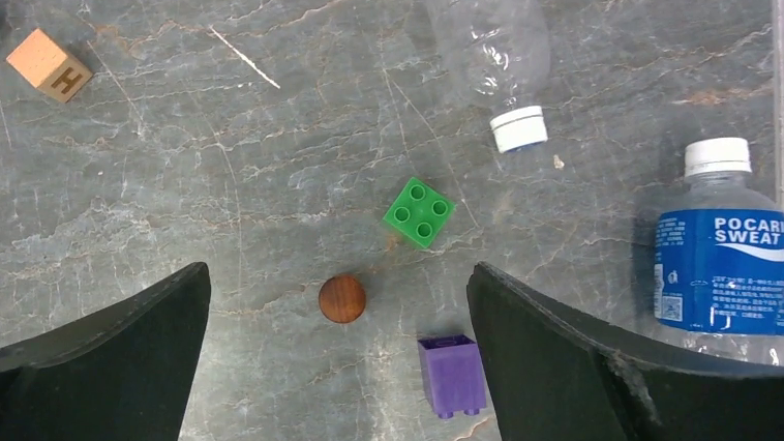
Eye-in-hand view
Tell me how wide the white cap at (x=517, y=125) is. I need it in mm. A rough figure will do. Roughly 29 millimeters.
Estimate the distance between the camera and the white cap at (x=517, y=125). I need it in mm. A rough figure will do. Roughly 268 millimeters.
